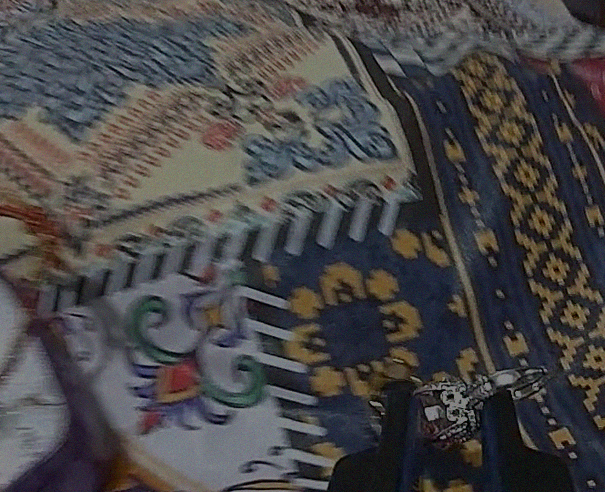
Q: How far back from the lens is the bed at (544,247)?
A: Roughly 18.4 cm.
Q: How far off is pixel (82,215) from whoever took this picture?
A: Roughly 18.1 cm.
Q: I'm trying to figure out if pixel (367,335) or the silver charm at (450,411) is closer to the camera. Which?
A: The silver charm at (450,411).
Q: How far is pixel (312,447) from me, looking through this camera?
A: Roughly 15.7 cm.
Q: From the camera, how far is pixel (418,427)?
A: Roughly 10.9 cm.
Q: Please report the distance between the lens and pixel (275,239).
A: Roughly 17.5 cm.
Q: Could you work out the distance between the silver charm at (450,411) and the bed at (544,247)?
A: Roughly 8.9 cm.
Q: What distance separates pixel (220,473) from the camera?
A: Roughly 15.0 cm.
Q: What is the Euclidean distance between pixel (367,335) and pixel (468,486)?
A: Roughly 5.5 cm.
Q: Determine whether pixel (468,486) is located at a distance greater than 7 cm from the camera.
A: Yep.
